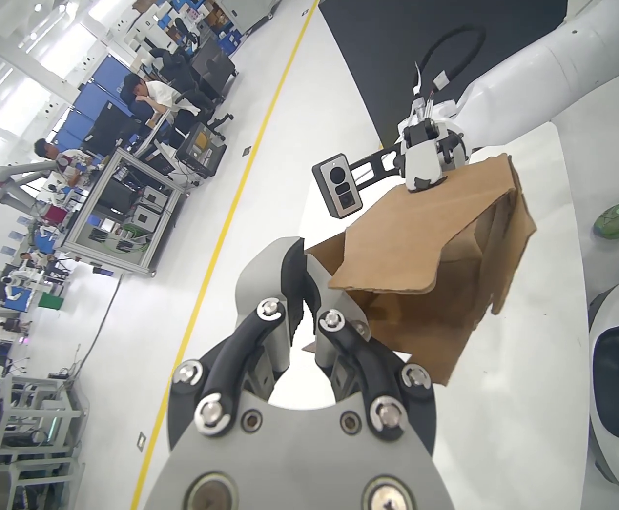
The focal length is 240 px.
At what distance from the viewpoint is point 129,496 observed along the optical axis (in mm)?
1593

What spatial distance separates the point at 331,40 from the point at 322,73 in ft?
1.986

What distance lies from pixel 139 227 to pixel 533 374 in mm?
3205

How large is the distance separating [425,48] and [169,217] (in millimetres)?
2911

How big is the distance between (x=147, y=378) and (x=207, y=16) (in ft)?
26.839

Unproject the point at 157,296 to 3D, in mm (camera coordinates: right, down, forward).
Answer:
(-1652, 449, 2437)

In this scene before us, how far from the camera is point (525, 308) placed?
14.50 inches

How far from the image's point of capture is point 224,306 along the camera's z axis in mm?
1774

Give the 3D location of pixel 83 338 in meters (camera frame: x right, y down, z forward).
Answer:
(-3.582, 1.316, 3.341)

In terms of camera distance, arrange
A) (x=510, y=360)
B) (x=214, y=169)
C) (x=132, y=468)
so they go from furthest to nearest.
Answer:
1. (x=214, y=169)
2. (x=132, y=468)
3. (x=510, y=360)

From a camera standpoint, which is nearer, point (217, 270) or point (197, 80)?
point (217, 270)

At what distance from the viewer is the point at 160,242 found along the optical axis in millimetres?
2936

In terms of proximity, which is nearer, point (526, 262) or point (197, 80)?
point (526, 262)

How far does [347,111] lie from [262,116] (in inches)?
49.93

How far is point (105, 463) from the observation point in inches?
75.30

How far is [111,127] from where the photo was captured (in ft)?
7.626

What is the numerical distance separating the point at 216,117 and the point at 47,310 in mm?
7422

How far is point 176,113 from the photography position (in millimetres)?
2696

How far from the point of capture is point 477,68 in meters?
0.850

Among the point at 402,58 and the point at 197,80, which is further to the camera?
the point at 197,80

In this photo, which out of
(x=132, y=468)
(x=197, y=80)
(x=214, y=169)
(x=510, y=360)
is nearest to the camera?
(x=510, y=360)

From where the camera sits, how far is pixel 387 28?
0.794m

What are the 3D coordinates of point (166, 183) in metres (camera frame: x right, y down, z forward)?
(-1.758, -0.889, 2.773)
